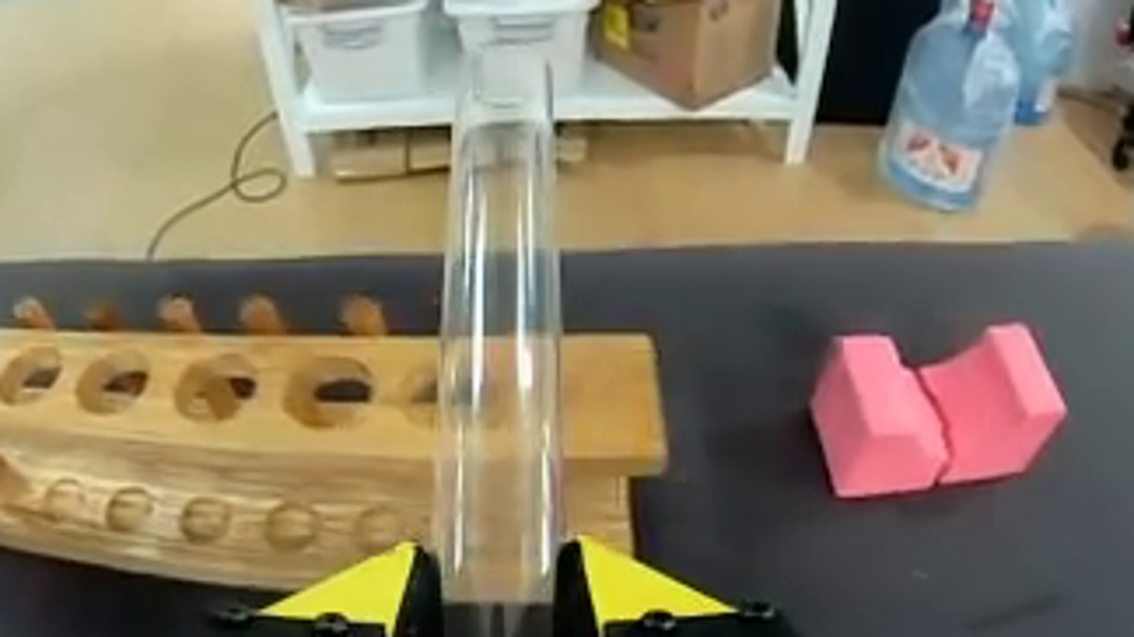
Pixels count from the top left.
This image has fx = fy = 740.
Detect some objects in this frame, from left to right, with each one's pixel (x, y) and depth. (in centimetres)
white metal shelf: [603, 92], 152.4 cm
pink foam block: [880, 432], 20.7 cm
pink foam block: [999, 400], 21.5 cm

